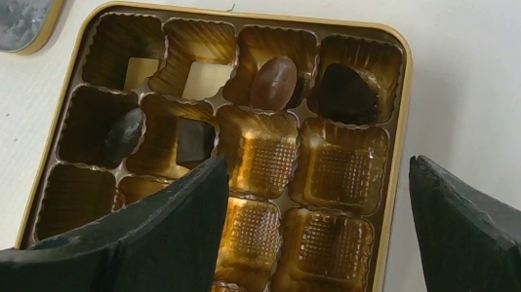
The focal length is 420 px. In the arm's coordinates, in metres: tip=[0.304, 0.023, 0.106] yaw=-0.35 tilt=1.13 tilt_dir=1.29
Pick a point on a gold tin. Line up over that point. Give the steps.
Gold tin: at (313, 165)
Spot straight below the gripper: (344, 183)
Gap right in the picture ≈ -0.017 m
Gap up in the picture ≈ 0.011 m
Picture right, in the arm's axes = (cos(yaw), sin(yaw)) = (cos(-0.35), sin(-0.35)) = (0.939, -0.343)
Picture up, in the arm's axes = (-sin(yaw), cos(yaw)) = (0.343, 0.939)
Move = gap right × picture right + gap up × picture up = -0.017 × (0.939, -0.343) + 0.011 × (0.343, 0.939) = (-0.012, 0.016) m
New position = tip + move = (0.304, 0.023) + (-0.012, 0.016) = (0.292, 0.039) m
Distance to move = √((-0.012)² + 0.016²) = 0.02000 m
Lined up already (within 0.02 m)? 0.02000 ≥ 0.02, so no
